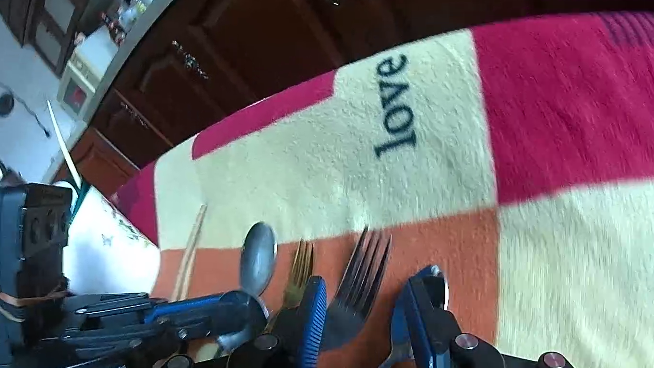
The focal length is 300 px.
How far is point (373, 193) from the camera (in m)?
0.162
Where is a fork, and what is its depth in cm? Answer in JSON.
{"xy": [350, 309], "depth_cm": 13.8}
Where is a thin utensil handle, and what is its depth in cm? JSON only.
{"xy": [395, 356], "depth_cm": 11.8}
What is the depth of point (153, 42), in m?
0.532
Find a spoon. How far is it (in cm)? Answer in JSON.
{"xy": [259, 248], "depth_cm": 18.0}
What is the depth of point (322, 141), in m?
0.175
